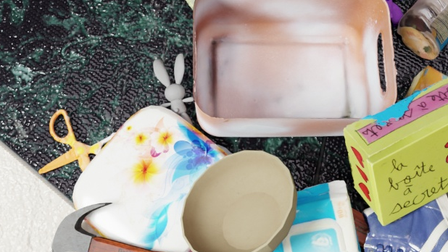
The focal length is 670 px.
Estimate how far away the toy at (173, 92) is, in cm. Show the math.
Edge pixels: (177, 55), (190, 122)
Physical size ≈ 9.7 cm
Size in pixels = sqrt((190 - 177)^2 + (122 - 55)^2) = 68 px
Distance from the camera = focal length * physical size / size in pixels = 670 * 9.7 / 68 = 95.6 cm
